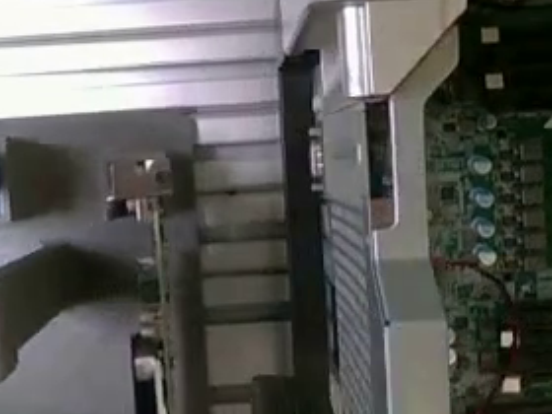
> Determine whether point 545,269 is positioned at a distance of less than 57 centimeters from the camera.
Yes
> Calculate the distance from point 192,200 to point 438,158. In cm, please.
Straight line: 11.9 centimeters.
> How far off is point 438,158 from whoever took this picture (cm)?
Roughly 36.7 centimeters.
> I'd like to know the distance between point 314,68 and point 62,245. In cm, please.
Approximately 14.7 centimeters.
